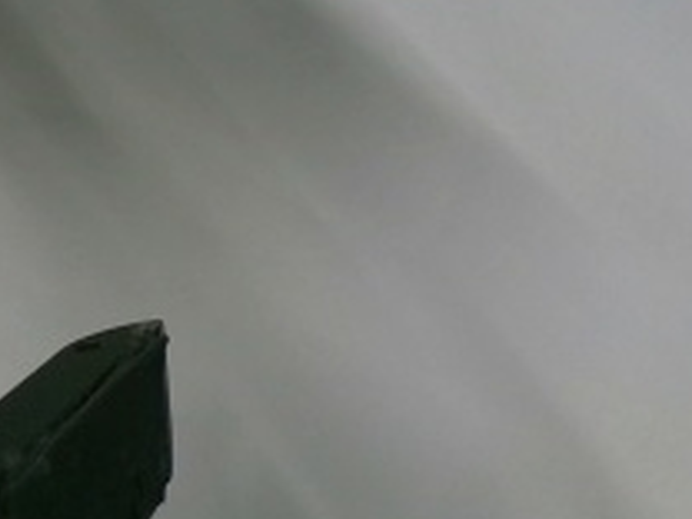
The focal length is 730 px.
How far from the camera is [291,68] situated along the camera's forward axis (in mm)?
227

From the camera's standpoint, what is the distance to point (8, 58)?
19.8 centimetres

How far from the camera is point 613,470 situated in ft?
0.565

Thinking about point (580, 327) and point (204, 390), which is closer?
point (204, 390)

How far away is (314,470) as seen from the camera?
0.500ft

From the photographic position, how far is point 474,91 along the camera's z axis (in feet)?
0.814

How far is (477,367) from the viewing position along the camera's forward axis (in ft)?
0.590

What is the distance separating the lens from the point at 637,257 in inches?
8.71

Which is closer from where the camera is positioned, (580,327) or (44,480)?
(44,480)

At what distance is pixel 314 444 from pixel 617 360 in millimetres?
91

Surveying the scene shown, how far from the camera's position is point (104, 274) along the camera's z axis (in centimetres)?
16.7

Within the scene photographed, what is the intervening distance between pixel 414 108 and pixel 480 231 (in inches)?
1.96

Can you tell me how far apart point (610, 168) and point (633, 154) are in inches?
0.62

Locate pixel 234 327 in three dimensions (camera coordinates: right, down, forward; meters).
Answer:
(-0.025, 0.016, 0.168)

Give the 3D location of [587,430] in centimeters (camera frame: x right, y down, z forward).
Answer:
(6.1, 4.3, 17.7)

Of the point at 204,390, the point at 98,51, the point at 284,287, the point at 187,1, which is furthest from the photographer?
the point at 187,1

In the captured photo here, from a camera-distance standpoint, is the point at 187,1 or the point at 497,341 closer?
the point at 497,341

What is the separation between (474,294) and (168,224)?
0.265 feet

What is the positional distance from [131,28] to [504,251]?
125 mm

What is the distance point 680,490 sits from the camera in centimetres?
17.4

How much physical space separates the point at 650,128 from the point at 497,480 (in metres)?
0.165

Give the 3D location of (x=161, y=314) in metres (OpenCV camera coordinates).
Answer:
(-0.041, 0.013, 0.165)

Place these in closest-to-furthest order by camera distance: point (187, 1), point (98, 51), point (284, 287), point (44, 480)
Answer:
point (44, 480), point (284, 287), point (98, 51), point (187, 1)
